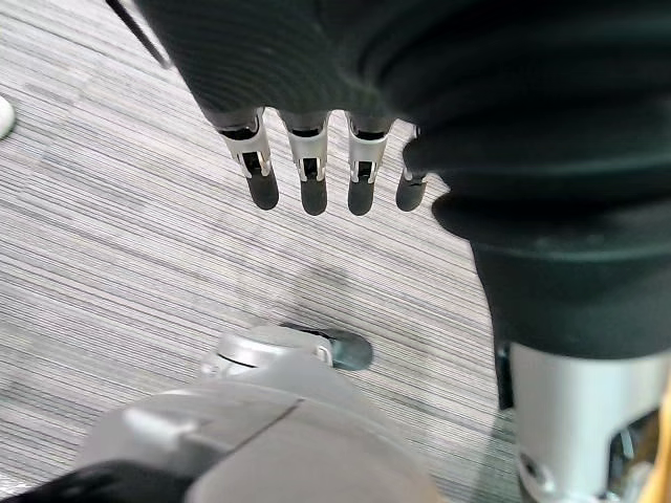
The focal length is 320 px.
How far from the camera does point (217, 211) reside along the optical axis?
0.562 metres

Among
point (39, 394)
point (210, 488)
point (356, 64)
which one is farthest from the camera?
point (39, 394)

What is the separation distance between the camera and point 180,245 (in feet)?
1.784

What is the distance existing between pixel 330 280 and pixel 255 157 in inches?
17.15

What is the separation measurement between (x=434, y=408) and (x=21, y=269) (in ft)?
2.378

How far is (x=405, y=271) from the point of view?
609 mm

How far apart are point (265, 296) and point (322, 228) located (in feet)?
0.522

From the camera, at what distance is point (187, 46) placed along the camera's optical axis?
72 millimetres

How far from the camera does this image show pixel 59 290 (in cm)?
50.3

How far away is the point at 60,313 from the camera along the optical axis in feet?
1.637

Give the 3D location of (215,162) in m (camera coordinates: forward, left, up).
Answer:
(0.572, 0.233, 0.177)

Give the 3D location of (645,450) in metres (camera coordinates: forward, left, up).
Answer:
(0.049, -0.046, -0.029)

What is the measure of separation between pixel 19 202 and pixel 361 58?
695 millimetres

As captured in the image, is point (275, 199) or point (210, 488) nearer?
point (210, 488)

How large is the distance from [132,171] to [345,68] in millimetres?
610

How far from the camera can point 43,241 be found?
50.8 cm

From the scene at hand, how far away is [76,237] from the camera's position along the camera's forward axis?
1.697ft

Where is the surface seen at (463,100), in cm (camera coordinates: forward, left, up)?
(5.2, -1.9, 2.6)

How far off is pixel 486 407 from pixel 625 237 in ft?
2.181

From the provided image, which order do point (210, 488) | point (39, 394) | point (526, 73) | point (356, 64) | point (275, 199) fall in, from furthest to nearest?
point (39, 394)
point (275, 199)
point (210, 488)
point (356, 64)
point (526, 73)

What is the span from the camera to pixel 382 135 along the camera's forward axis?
138mm

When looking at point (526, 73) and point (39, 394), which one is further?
point (39, 394)

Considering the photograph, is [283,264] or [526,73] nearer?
[526,73]
